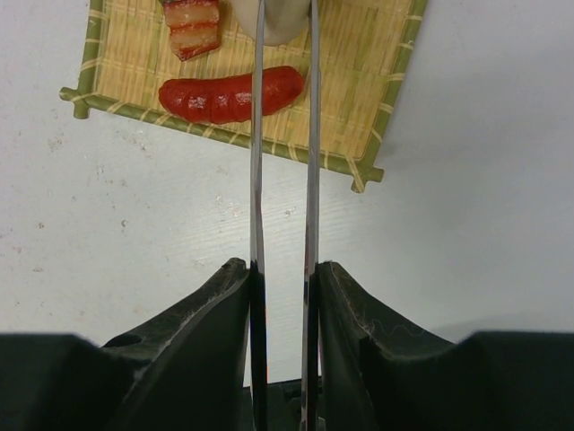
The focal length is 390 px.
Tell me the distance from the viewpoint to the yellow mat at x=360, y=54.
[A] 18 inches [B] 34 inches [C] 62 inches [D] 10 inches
[D] 10 inches
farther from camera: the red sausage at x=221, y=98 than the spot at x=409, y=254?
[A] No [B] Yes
[A] No
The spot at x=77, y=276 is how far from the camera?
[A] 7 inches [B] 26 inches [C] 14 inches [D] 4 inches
[C] 14 inches
